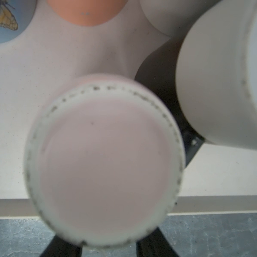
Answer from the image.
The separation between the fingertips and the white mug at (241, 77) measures 0.093 meters.
